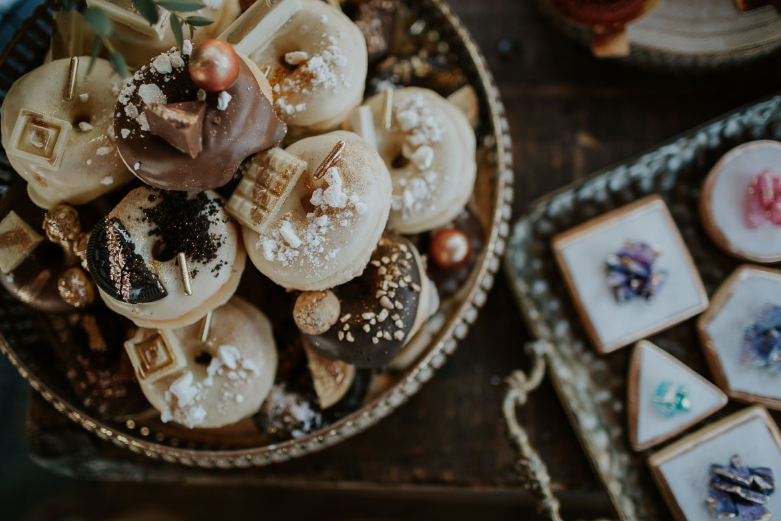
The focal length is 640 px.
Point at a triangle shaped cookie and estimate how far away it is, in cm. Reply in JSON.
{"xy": [651, 404], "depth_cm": 35.4}
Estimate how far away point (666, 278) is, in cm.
35.9
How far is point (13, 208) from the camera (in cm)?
29.0
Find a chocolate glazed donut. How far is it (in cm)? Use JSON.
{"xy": [216, 130], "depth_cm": 24.0}
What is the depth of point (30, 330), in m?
0.319
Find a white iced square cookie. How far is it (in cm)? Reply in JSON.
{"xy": [597, 290], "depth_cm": 36.4}
